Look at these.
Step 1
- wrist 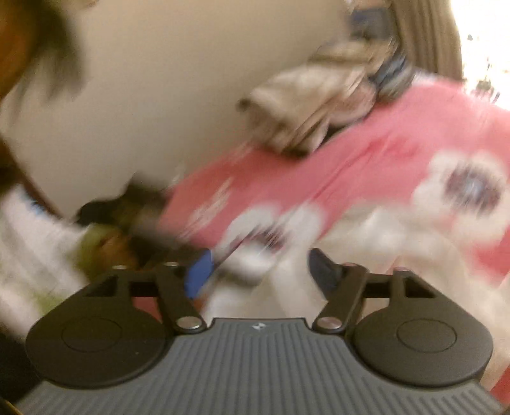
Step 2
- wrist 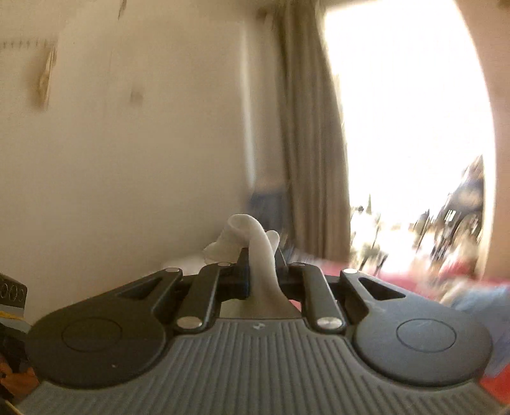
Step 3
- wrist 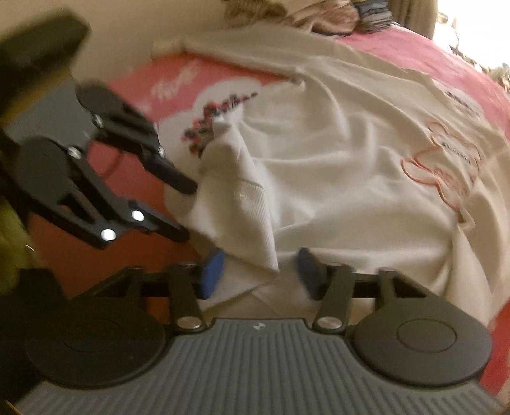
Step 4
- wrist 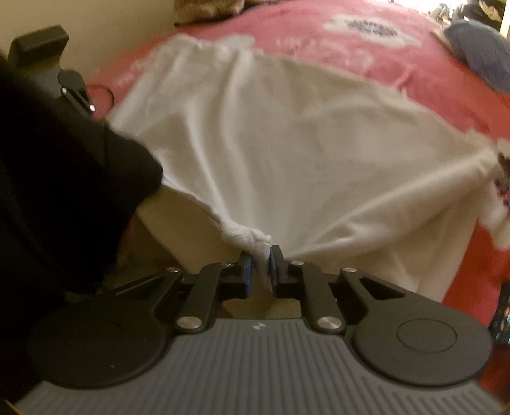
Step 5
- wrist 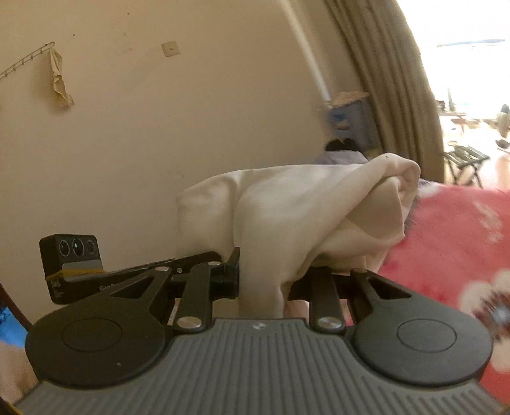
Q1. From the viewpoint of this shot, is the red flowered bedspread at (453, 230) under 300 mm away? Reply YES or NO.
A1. NO

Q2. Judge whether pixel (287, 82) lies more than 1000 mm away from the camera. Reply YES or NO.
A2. YES

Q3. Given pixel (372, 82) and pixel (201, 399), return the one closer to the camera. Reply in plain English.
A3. Looking at pixel (372, 82) and pixel (201, 399), the camera sits closer to pixel (201, 399).

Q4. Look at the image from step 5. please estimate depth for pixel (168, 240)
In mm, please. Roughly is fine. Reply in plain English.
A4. Pixel (168, 240) lies at roughly 1122 mm from the camera.

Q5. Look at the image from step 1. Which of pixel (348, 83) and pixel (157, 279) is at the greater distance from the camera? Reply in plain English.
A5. Of pixel (348, 83) and pixel (157, 279), the camera is farther from pixel (348, 83).

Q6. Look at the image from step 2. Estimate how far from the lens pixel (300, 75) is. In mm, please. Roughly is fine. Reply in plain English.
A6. From the look of it, pixel (300, 75) is 2003 mm from the camera.

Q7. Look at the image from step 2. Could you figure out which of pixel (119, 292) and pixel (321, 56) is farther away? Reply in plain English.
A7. Between pixel (119, 292) and pixel (321, 56), the greater distance from the camera belongs to pixel (321, 56).

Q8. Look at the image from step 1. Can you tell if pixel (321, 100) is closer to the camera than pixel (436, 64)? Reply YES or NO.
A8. YES

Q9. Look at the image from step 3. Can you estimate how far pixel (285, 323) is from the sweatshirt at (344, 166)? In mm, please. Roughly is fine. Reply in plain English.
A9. The real-world distance between the sweatshirt at (344, 166) and pixel (285, 323) is approximately 162 mm.

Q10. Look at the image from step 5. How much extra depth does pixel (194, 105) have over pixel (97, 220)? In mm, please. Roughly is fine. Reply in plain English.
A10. From the camera, pixel (194, 105) is more distant than pixel (97, 220) by 203 mm.

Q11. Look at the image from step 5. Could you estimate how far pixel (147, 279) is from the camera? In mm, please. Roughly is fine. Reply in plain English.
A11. The range from the camera to pixel (147, 279) is 82 mm.

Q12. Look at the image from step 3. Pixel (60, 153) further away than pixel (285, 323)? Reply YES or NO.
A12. YES

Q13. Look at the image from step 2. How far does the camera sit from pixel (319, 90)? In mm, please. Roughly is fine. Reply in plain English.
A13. In camera coordinates, pixel (319, 90) has a depth of 1961 mm.

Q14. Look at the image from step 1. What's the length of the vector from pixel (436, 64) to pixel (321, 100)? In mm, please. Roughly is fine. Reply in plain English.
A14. The distance from pixel (436, 64) to pixel (321, 100) is 1359 mm.

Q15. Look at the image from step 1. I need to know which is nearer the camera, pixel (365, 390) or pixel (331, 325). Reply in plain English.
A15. Of pixel (365, 390) and pixel (331, 325), nearest the camera position is pixel (365, 390).

